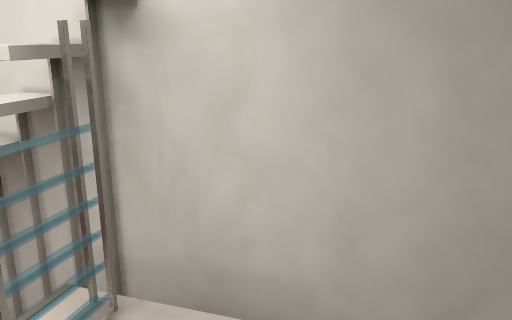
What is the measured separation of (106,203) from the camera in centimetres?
160.2

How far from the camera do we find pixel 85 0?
174.8 cm

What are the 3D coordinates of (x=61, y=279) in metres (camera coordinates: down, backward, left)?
(0.616, -2.259, 1.003)

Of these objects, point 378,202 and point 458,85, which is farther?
point 378,202

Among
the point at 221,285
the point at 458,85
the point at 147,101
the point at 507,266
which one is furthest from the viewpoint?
the point at 221,285

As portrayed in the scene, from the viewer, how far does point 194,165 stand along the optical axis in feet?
6.058

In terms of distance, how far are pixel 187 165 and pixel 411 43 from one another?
0.991 metres

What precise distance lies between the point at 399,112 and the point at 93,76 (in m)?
1.060

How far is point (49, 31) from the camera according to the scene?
1.896 meters

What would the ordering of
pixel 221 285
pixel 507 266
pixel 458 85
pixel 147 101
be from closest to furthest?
1. pixel 458 85
2. pixel 507 266
3. pixel 147 101
4. pixel 221 285

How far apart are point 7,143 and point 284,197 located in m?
1.288

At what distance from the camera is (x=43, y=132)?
2049 mm

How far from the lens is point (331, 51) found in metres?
1.557

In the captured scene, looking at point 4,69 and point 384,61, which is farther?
point 4,69

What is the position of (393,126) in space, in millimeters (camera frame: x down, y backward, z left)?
(-119, -1558, -489)

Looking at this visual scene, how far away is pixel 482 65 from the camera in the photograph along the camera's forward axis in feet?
4.669

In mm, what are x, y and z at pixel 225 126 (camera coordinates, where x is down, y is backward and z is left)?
(-134, -1757, 122)

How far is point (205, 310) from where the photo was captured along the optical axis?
202.5 centimetres

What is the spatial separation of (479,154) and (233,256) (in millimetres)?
1048

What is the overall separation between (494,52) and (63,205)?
193.1cm

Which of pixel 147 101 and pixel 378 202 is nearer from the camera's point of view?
pixel 378 202

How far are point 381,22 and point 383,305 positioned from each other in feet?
3.548

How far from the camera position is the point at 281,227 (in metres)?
1.796
